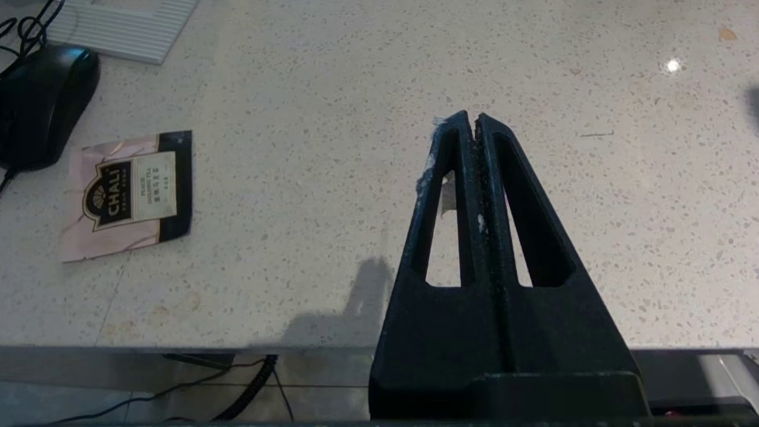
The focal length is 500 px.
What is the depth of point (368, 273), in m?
0.34
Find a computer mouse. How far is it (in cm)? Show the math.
Location: (40, 95)
Edges: (2, 167), (67, 46)
Size in pixels = √((67 - 2)² + (167 - 46)²) = 137 px
Physical size ≈ 11.2 cm
Distance from the camera = focal length · physical size / size in pixels = 500 · 11.2 / 137 = 40.9 cm
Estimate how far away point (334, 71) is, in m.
0.42
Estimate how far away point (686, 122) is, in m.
0.38
